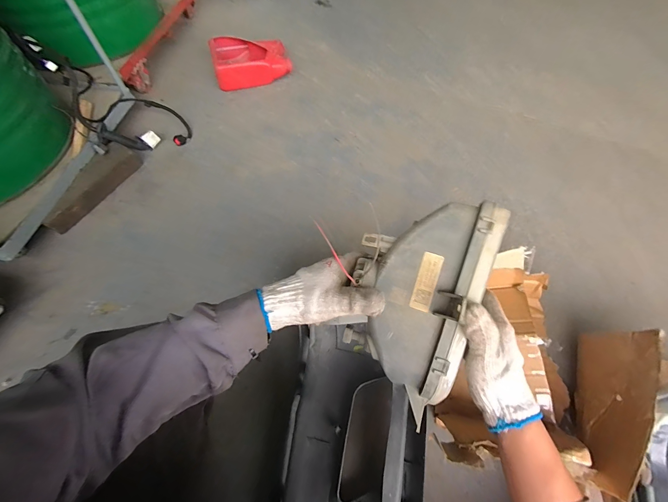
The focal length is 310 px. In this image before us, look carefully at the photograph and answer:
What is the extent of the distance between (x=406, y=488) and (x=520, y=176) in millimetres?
929

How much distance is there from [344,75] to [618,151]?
103.3 cm

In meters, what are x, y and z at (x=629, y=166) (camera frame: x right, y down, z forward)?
(0.993, -0.282, 1.024)

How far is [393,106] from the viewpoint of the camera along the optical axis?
1.17m

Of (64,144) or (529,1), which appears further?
(529,1)

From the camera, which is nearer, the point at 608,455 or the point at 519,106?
the point at 608,455

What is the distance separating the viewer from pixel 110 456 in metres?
0.28

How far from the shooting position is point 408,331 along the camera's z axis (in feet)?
1.03

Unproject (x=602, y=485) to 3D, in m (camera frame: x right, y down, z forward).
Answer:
(0.436, 0.381, 0.495)

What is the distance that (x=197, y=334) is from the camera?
1.002 feet

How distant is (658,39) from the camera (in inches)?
56.58

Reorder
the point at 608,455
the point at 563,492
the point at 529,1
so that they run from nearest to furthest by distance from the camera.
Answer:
1. the point at 563,492
2. the point at 608,455
3. the point at 529,1

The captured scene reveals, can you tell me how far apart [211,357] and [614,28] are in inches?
85.64

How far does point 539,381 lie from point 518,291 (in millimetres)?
188

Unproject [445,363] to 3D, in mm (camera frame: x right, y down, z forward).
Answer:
(108, 109, 297)

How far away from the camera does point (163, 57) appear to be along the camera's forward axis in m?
1.25

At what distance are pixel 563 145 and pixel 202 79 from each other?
140.1 centimetres

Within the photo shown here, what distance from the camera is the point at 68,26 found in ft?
2.95

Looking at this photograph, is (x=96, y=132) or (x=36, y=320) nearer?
(x=36, y=320)

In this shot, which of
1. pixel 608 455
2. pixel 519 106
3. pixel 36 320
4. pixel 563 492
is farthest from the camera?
pixel 519 106

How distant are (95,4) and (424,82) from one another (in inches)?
44.69

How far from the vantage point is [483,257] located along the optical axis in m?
0.31

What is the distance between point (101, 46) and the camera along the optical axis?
914 mm
